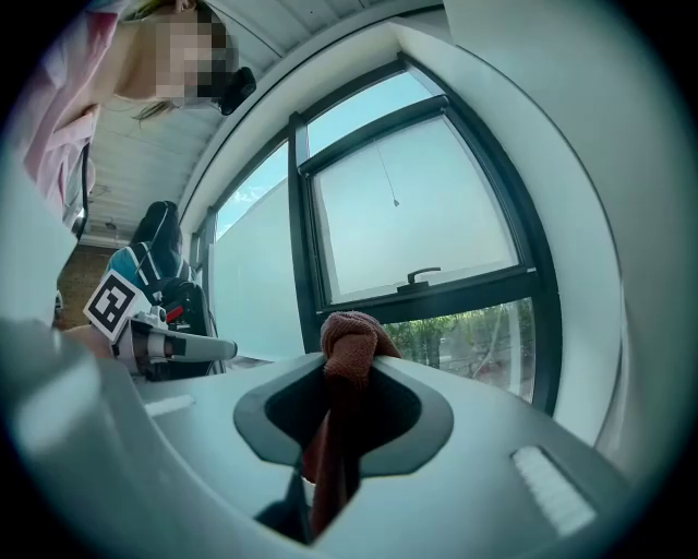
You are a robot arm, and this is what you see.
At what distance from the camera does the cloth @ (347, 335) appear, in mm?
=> 94 millimeters
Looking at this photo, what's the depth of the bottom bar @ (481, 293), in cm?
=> 46.3 centimeters
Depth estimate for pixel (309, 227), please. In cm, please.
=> 77.9 centimeters
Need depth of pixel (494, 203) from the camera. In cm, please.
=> 46.7 centimeters
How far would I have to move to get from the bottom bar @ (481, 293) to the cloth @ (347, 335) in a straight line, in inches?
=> 22.6 inches
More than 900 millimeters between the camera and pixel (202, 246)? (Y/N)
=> Y
